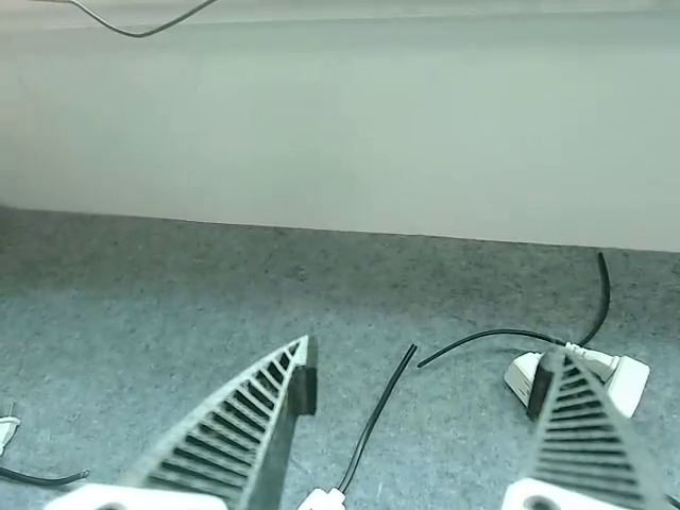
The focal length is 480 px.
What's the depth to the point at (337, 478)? 35.8 cm
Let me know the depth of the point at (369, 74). 39.6 cm
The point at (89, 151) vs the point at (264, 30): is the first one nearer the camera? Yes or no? no
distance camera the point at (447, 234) 51.4 cm
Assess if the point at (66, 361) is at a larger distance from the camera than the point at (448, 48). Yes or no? yes
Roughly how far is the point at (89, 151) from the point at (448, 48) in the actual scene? 40.9 cm
